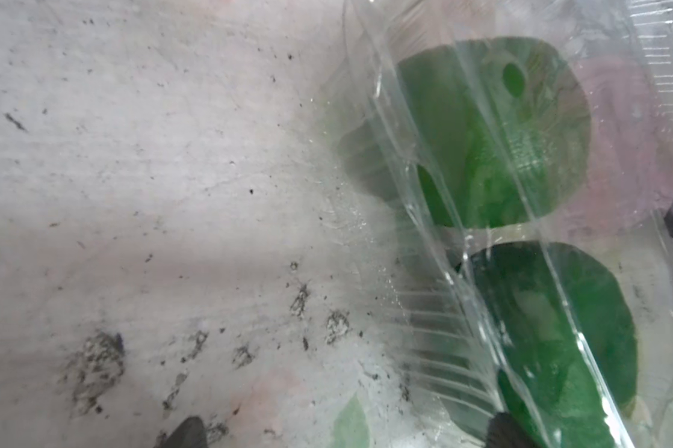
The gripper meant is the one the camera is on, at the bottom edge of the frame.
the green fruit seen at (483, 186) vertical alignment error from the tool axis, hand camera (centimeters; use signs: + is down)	-3.9
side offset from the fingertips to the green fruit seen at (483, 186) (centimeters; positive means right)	4.0
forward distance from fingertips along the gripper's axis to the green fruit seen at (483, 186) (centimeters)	5.1
